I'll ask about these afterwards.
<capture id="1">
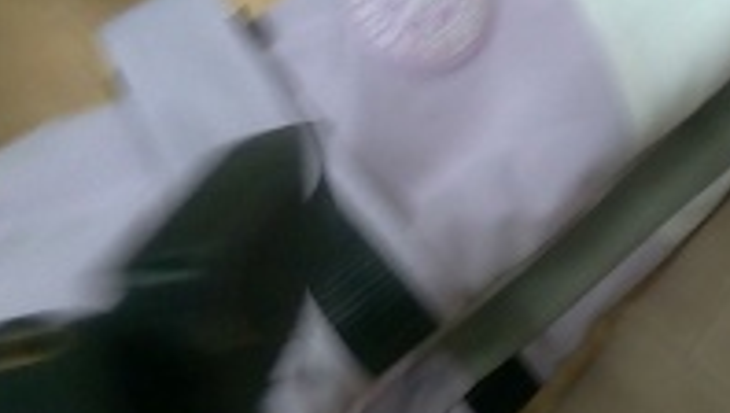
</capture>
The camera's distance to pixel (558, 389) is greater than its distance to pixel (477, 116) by 1.6 inches.
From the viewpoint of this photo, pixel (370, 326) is 5.4 inches away.
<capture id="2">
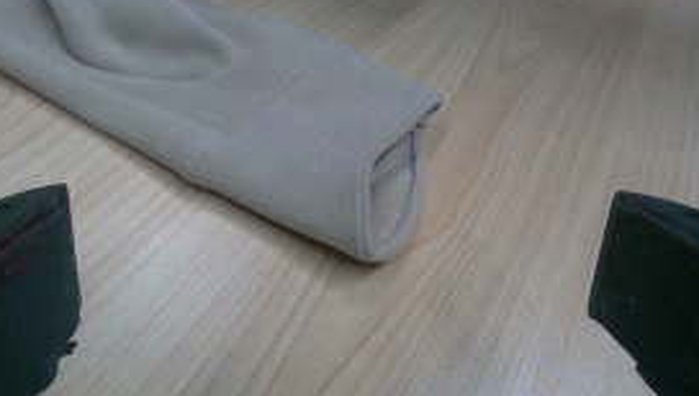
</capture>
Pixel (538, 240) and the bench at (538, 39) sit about 5.1 inches from each other.
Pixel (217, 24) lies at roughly 8.3 inches from the camera.
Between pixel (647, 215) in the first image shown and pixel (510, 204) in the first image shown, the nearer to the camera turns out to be pixel (510, 204) in the first image shown.
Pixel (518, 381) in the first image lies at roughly 6.9 inches from the camera.
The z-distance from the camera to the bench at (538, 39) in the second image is 10.6 inches.
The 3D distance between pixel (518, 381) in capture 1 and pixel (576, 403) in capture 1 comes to 0.7 inches.
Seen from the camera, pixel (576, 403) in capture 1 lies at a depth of 7.2 inches.
